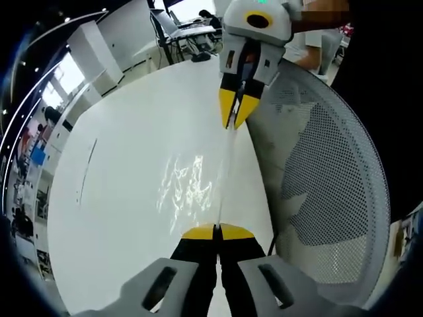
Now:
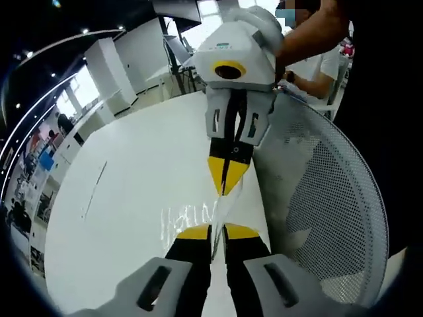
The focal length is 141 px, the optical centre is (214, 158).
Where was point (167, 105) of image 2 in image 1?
[158, 75]
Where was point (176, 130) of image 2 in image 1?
[166, 98]
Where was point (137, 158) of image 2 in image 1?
[127, 131]
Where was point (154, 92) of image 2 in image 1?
[141, 68]
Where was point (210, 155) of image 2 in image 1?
moved
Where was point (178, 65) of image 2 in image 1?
[166, 37]
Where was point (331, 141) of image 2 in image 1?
[327, 104]
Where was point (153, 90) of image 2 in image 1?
[139, 66]
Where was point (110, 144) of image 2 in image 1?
[99, 122]
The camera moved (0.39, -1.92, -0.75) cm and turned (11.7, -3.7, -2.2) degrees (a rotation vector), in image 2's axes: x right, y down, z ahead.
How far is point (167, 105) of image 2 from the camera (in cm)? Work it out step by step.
Same point in image 1: (158, 75)
Lens distortion: too large to triangulate
Estimated depth: about 70.1 cm
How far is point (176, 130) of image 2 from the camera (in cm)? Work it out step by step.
Same point in image 1: (166, 98)
Lens distortion: too large to triangulate
Estimated depth: about 50.0 cm
